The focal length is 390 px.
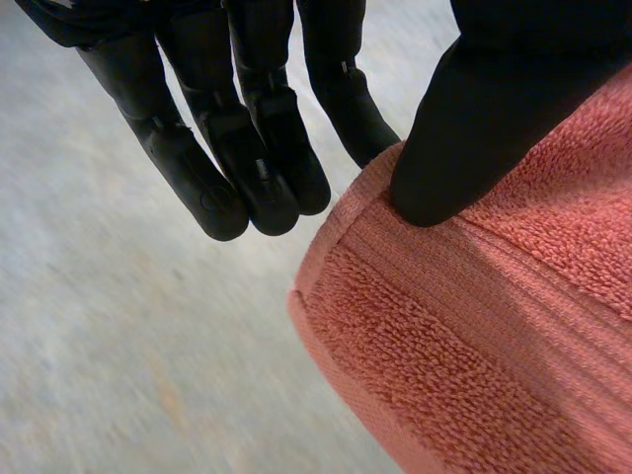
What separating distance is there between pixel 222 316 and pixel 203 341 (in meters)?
0.041

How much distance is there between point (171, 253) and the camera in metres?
0.583

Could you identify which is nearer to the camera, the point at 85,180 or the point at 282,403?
the point at 282,403

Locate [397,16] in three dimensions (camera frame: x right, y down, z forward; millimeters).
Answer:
(194, -541, 929)

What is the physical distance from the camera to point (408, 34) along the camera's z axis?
2.931 ft

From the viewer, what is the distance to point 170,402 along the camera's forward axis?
0.483m

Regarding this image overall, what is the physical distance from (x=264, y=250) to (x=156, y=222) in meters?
0.178

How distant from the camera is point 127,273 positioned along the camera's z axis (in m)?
0.567

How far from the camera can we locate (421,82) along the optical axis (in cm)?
80.5

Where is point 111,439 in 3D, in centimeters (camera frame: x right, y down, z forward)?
(-24.8, 24.1, 46.3)

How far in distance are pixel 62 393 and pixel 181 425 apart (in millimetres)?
161

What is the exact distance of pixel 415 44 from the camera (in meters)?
0.872

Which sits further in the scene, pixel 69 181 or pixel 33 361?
pixel 69 181

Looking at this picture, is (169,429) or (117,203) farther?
(117,203)

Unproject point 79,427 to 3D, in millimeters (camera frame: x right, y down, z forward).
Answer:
(-291, 229, 470)

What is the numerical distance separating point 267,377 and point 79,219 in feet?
1.283

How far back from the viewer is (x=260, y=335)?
0.525 metres

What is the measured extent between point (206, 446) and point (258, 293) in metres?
0.201

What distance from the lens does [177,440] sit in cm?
46.1

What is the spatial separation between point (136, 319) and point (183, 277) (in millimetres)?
83

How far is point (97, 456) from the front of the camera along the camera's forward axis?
45.5 cm
